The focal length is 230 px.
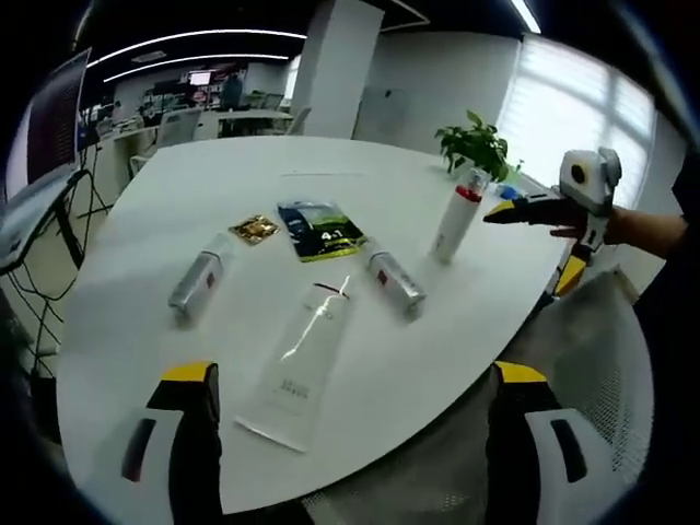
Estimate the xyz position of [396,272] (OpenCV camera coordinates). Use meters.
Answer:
(0.051, 0.012, 0.284)

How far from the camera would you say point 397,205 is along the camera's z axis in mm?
538

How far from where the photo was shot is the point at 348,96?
253.5 centimetres

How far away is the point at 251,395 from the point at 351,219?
342 mm

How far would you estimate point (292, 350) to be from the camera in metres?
0.188

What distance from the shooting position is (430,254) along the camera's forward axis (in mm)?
396

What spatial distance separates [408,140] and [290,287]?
128.37 inches

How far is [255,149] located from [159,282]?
2.232 feet

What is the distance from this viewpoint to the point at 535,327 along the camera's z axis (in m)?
0.283

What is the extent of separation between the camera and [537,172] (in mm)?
1711

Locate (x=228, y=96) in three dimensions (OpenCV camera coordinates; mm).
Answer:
(-2218, -2900, 2816)

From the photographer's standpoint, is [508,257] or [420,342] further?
[508,257]

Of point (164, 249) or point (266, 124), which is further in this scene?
point (266, 124)

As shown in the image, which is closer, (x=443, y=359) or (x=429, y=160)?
(x=443, y=359)

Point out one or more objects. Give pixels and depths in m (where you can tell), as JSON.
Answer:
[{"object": "white tube", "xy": [307, 357], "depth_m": 0.185}, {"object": "potted plant", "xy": [477, 141], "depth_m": 0.834}, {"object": "red band", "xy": [468, 194]}, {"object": "dark sachet", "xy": [321, 232], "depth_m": 0.363}, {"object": "white round table", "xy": [219, 187], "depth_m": 0.434}, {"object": "gold sachet", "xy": [255, 229], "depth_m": 0.338}]

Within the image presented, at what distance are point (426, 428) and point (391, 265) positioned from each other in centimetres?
19.7

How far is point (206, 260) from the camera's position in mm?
228

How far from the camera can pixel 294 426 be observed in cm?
14.9
